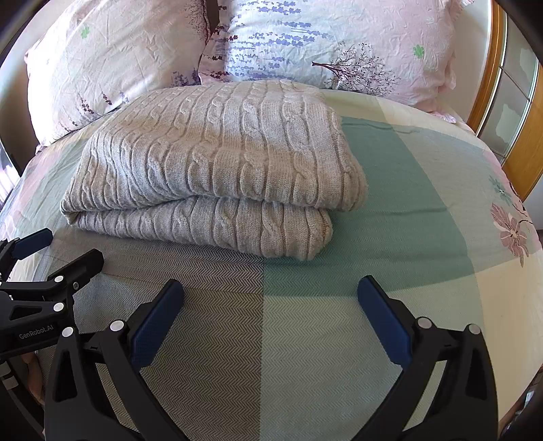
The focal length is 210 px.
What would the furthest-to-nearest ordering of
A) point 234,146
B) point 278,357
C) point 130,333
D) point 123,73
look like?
point 123,73 > point 234,146 > point 278,357 > point 130,333

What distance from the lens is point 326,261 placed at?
123 mm

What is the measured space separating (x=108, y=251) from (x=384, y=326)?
0.184 meters

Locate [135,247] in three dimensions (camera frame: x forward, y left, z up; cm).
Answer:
(12.6, 9.8, -1.9)

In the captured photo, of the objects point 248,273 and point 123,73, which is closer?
point 248,273

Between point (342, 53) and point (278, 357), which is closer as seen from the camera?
point (278, 357)

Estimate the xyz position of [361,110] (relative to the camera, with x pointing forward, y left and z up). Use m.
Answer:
(0.252, -0.130, 0.160)

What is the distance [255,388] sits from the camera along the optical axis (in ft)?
0.260

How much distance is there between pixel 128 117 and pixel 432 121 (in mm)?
421

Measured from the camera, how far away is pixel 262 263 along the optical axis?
123 millimetres

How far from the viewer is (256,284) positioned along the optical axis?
4.49 inches

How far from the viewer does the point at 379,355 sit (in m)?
0.086

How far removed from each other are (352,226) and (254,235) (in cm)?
7.1

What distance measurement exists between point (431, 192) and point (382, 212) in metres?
0.075

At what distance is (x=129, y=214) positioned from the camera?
0.403 feet

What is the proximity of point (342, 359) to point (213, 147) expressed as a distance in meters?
0.135

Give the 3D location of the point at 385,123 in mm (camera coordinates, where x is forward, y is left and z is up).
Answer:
(238, -158, 136)

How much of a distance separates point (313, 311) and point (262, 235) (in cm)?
5.0

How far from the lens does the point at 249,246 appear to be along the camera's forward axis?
4.39 inches

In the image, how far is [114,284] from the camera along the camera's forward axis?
0.109 m

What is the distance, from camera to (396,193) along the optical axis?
15.7cm

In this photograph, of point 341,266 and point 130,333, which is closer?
point 130,333

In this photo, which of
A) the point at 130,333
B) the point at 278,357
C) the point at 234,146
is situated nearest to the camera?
the point at 130,333
